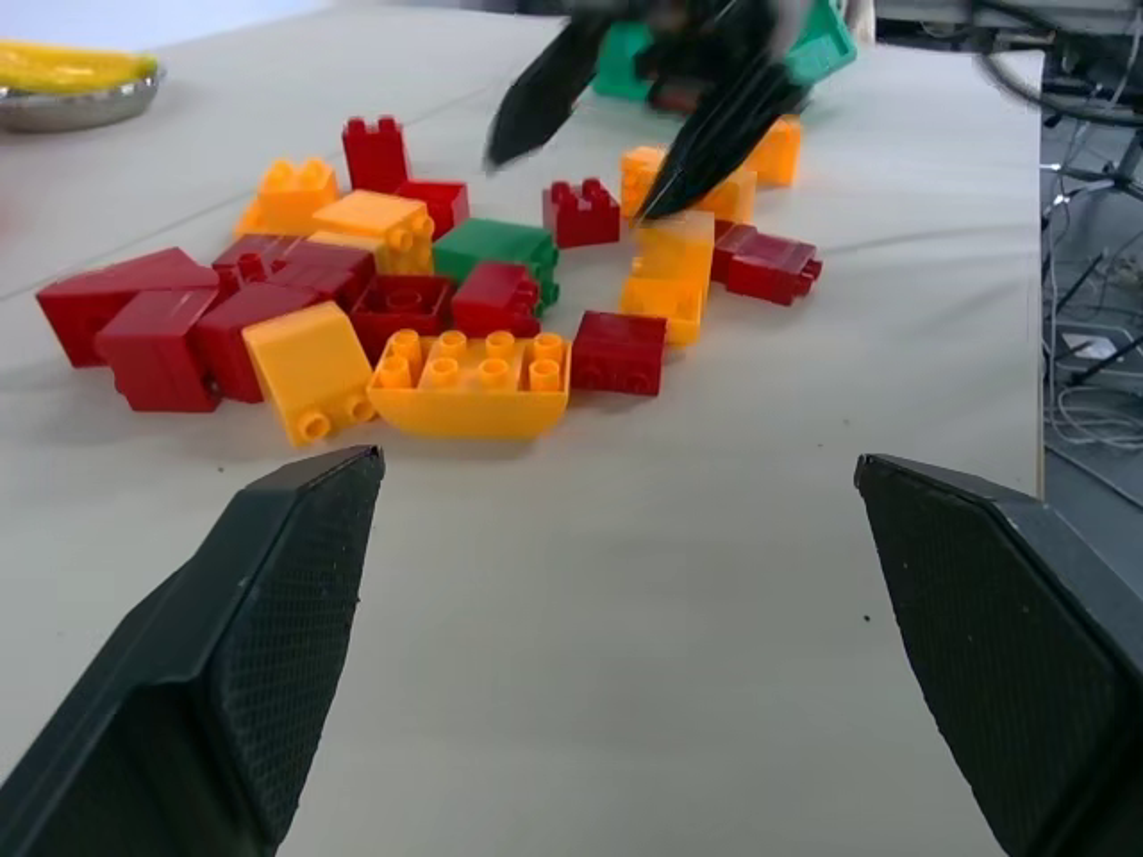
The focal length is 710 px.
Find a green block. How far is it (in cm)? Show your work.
Pixel: (477, 241)
Endpoints: (449, 233), (552, 276)
Apparent size = √((552 - 449)² + (276 - 233)²) = 112 px
Real size ≈ 4.7 cm
Distance = focal length · real size / apparent size = 710 · 4.7 / 112 = 29.8 cm
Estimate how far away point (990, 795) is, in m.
0.071
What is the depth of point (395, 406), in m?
0.217
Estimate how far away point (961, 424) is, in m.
0.237
